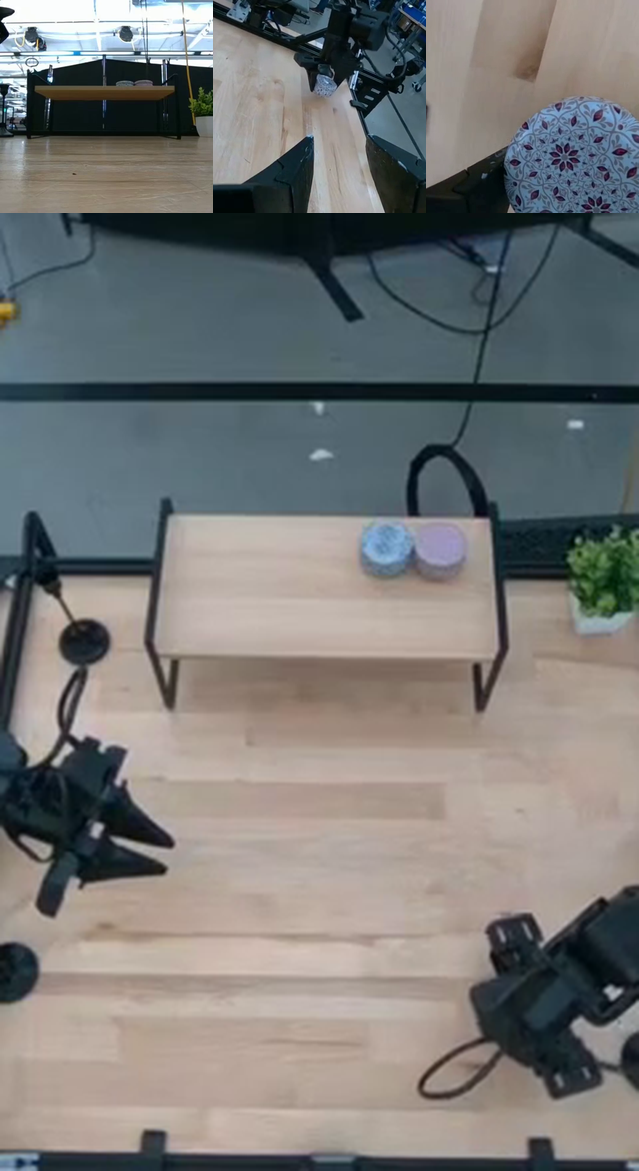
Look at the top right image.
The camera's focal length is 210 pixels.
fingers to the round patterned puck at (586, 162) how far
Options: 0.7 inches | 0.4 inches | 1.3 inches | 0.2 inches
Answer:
1.3 inches
